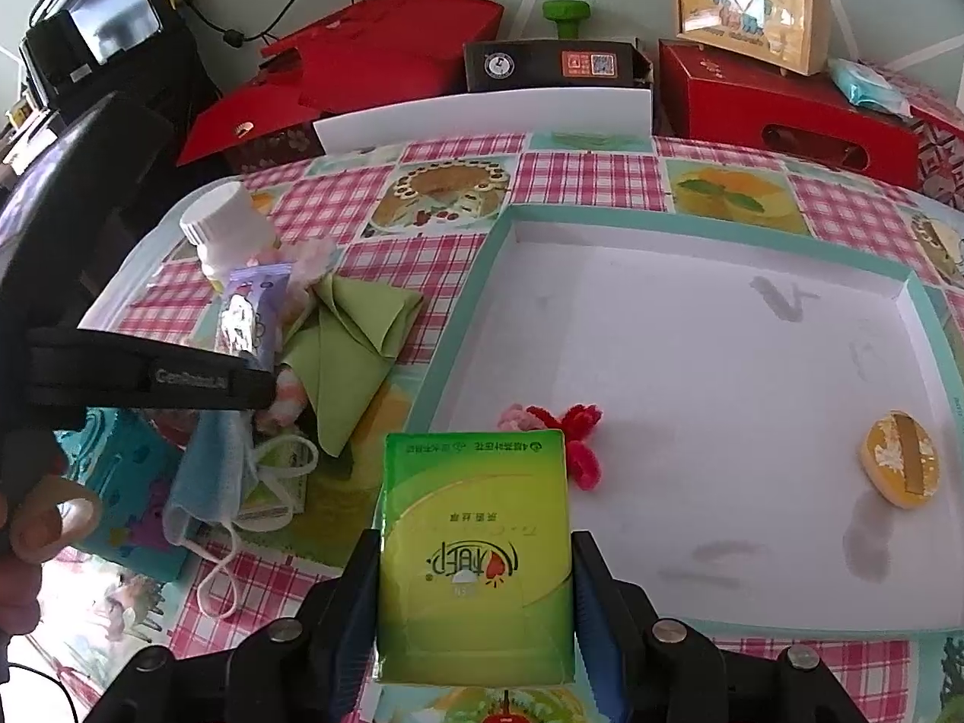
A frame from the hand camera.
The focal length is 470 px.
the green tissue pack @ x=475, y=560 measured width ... 4.3 cm
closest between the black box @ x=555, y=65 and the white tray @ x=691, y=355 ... the white tray
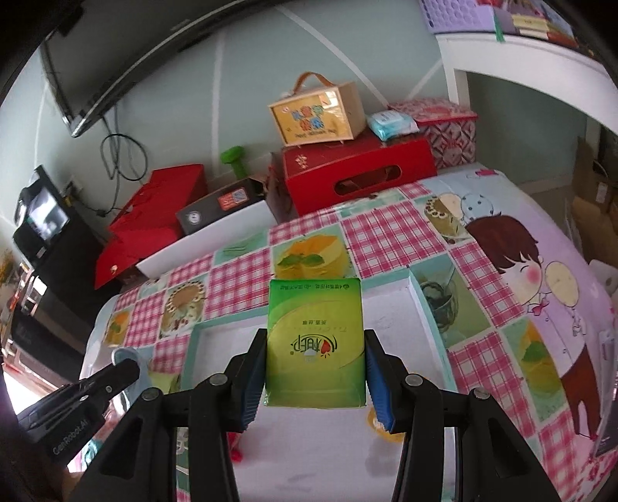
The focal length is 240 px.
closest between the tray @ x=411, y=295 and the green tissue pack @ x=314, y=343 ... the green tissue pack
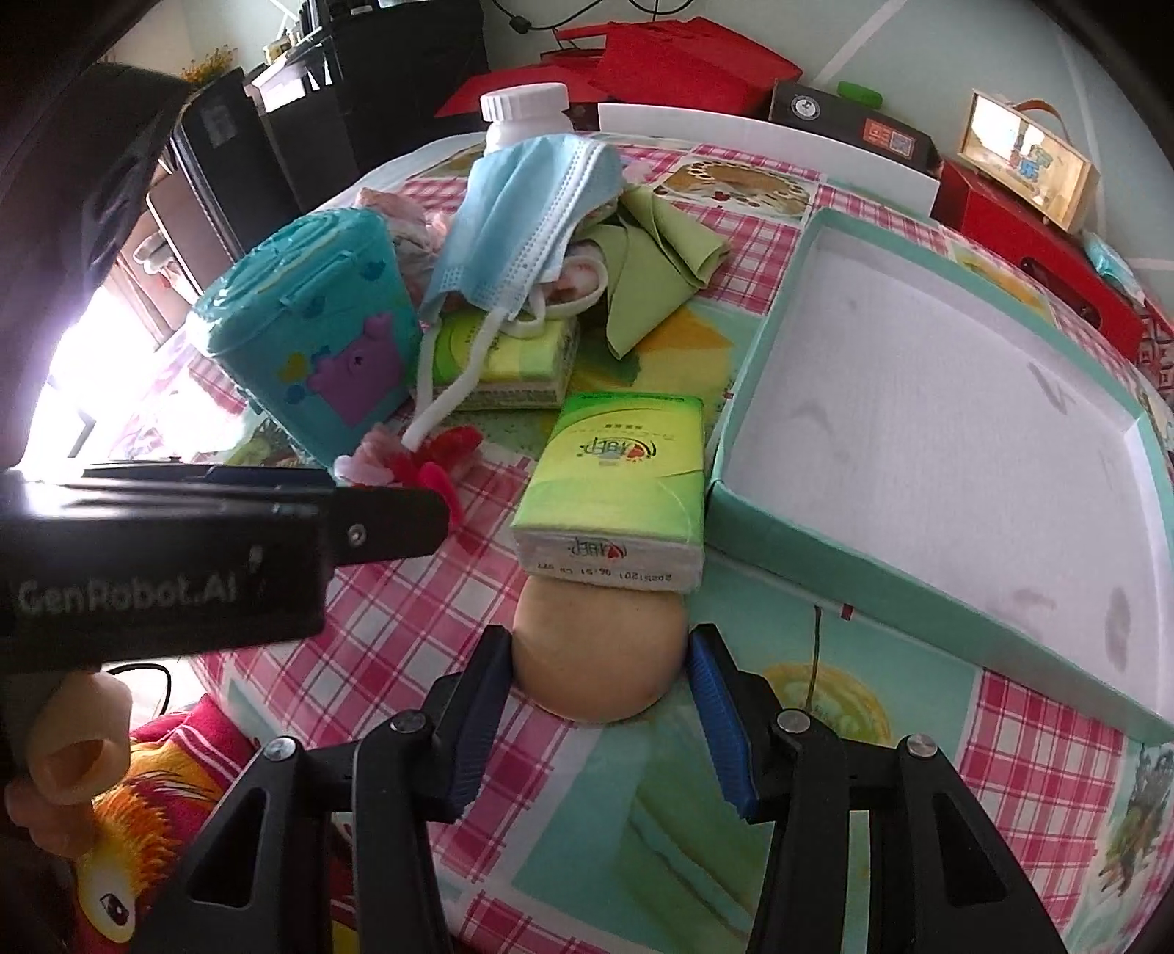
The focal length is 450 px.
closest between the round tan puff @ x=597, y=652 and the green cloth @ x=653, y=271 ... the round tan puff
